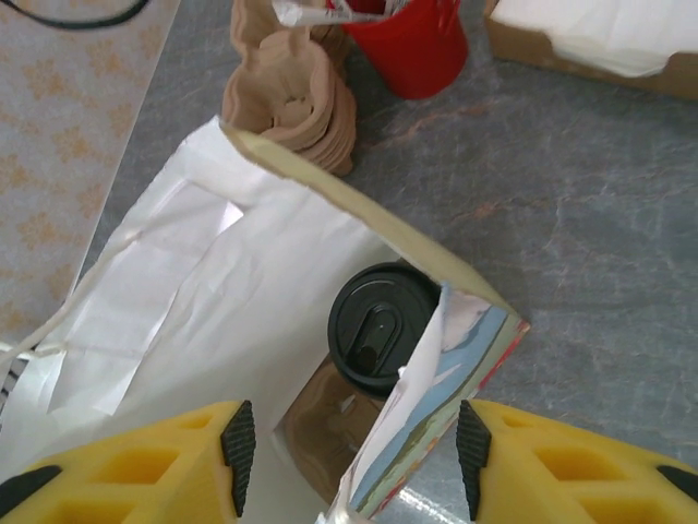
Tell me which way the bag located at [197, 274] should move sideways to be centred in the frame.

Right

Could you check whether the gripper is right or left of the takeout coffee located at [376, 321] in this image?

Left

Quick check: if the gripper pushes 0.1m straight ahead, do the fingertips stop short of the takeout coffee located at [376, 321]?

Yes

